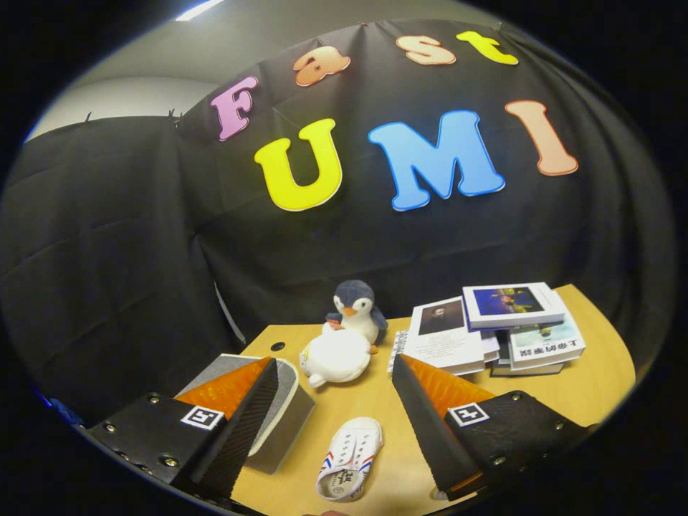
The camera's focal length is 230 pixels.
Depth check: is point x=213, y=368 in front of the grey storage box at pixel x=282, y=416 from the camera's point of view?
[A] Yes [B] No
B
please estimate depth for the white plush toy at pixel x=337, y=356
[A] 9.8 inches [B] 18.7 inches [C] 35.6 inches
B
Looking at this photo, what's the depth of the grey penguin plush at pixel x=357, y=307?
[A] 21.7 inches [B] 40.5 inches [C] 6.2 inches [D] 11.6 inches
A
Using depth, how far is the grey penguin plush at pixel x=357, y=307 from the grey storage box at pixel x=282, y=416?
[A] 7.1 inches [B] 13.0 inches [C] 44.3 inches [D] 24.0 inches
B
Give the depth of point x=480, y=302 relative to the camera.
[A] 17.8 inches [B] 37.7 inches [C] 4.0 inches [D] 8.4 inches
A
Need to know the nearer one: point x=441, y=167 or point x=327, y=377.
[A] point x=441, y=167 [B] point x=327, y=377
B
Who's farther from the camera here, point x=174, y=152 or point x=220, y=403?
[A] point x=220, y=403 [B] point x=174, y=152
B
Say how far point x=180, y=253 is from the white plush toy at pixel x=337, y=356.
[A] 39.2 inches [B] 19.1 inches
A
